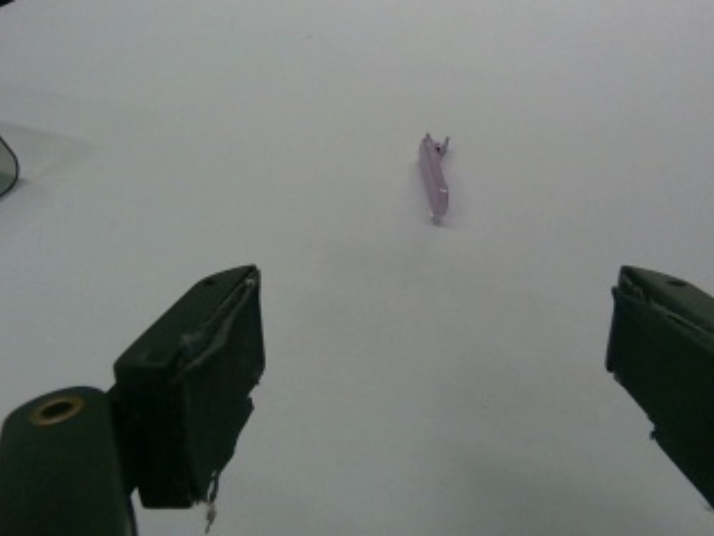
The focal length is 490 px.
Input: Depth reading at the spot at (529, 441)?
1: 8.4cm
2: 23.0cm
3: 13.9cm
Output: 3
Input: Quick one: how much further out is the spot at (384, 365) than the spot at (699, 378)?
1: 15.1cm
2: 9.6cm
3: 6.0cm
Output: 2
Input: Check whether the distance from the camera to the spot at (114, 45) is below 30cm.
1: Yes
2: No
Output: 2
